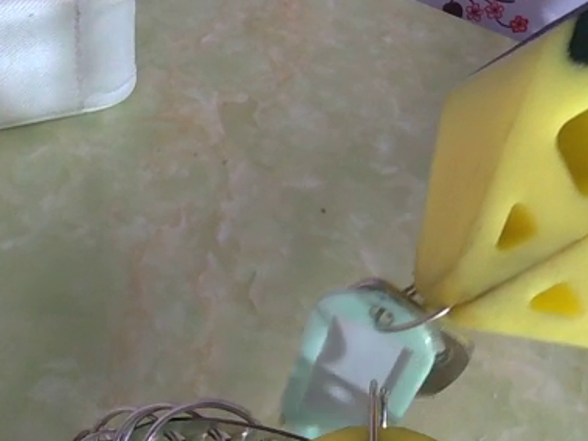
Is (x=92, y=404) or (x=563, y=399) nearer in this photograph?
(x=92, y=404)

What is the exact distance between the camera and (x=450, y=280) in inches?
3.10

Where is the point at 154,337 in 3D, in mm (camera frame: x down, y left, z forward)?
(58, 68, 310)

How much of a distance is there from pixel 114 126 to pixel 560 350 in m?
0.313

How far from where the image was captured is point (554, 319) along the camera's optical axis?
0.077 meters

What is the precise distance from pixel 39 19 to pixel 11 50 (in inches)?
0.91

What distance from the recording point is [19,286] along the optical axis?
0.316 m

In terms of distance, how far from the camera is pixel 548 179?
72 millimetres

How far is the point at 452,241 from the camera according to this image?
0.081 m

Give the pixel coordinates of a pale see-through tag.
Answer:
(354, 364)

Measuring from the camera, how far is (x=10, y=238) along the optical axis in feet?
1.098

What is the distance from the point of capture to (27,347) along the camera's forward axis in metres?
0.295

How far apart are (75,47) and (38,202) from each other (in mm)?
92

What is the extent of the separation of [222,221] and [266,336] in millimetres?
82

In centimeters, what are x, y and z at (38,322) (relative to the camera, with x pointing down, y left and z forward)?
(4.9, 12.1, 30.5)

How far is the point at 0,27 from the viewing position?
1.104 feet

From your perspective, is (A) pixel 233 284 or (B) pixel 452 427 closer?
(B) pixel 452 427

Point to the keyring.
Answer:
[157,437]

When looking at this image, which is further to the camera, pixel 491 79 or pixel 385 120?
pixel 385 120
